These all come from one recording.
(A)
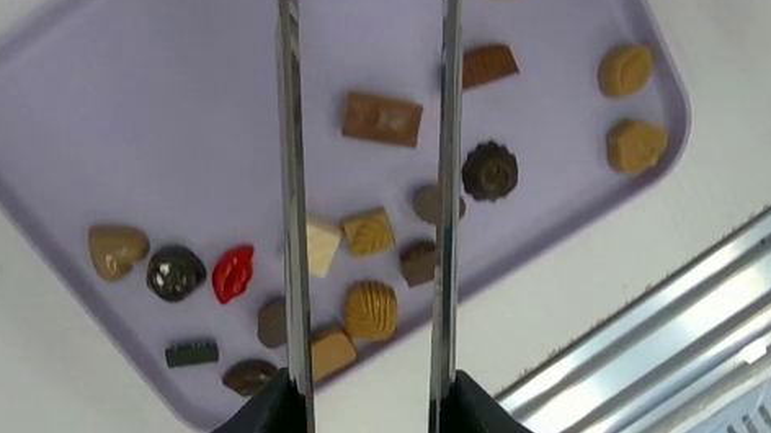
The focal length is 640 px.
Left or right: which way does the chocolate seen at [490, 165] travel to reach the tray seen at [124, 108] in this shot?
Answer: left
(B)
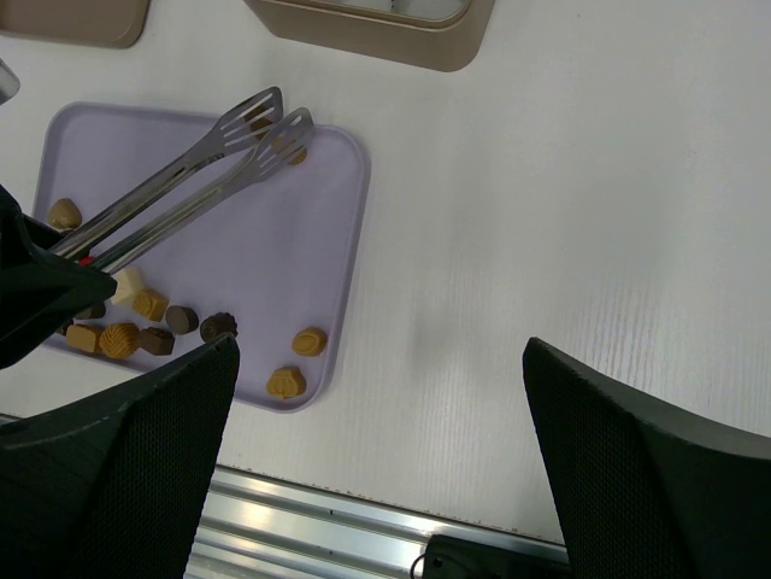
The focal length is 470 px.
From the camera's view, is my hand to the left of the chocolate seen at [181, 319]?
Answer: No.
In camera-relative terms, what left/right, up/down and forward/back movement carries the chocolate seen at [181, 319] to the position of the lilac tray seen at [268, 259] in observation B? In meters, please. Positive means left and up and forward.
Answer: -0.070, 0.048, 0.001
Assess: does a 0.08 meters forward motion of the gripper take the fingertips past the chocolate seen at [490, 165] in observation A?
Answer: No.
